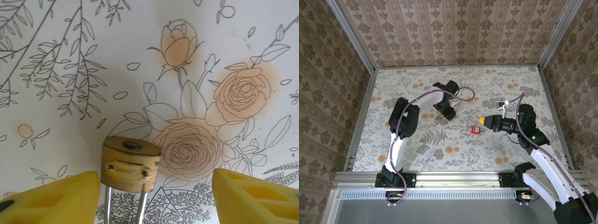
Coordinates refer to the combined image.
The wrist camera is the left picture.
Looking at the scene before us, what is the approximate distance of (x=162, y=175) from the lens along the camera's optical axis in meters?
0.11

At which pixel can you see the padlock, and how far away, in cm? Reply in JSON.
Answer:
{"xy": [131, 163], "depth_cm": 8.8}

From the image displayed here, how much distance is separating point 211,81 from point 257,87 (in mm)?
23

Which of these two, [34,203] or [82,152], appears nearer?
[34,203]

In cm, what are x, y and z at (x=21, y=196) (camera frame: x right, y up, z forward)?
(-4.9, -3.2, 6.8)

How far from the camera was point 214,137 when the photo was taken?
0.10 meters

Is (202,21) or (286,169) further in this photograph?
(286,169)

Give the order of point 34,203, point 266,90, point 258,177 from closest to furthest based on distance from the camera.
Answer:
1. point 34,203
2. point 266,90
3. point 258,177

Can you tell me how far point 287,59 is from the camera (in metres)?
0.08

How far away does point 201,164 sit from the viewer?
4.12 inches

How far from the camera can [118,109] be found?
92 millimetres

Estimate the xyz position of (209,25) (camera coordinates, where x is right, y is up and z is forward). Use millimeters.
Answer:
(25, 37, 77)

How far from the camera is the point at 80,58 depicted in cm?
8.3

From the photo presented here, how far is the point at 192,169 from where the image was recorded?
0.11 meters

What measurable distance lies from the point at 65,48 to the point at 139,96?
0.131ft

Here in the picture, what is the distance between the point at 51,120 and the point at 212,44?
8.8 centimetres

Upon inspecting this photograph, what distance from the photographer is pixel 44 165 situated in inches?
4.22
